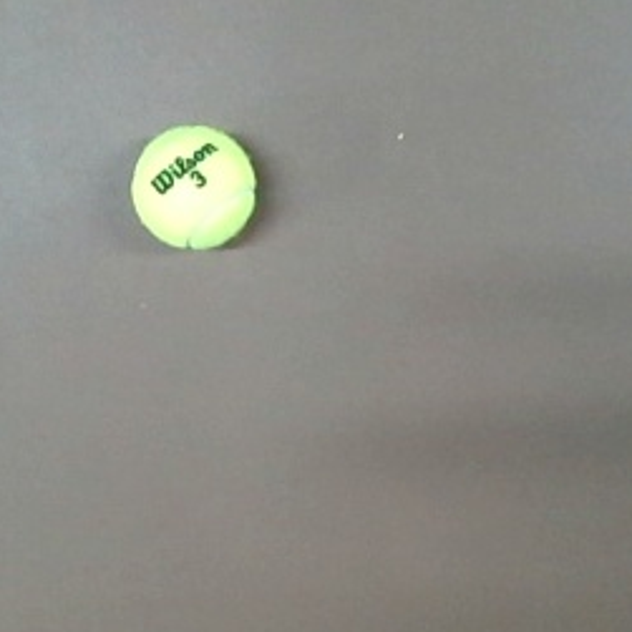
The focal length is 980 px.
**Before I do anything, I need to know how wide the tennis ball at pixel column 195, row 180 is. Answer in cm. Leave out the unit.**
6.7

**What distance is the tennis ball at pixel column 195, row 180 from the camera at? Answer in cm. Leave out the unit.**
52.1

